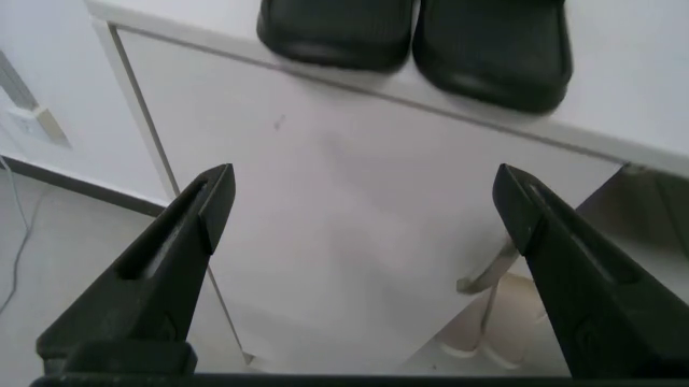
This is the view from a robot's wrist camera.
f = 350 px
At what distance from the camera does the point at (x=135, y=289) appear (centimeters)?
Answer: 7.0
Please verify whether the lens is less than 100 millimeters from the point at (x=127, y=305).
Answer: yes
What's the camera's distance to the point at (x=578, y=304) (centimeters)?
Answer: 8.1
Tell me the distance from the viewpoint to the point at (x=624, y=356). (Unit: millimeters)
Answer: 67
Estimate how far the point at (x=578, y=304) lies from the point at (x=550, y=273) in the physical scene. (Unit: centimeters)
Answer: 1.3
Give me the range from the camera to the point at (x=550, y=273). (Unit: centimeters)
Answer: 9.3
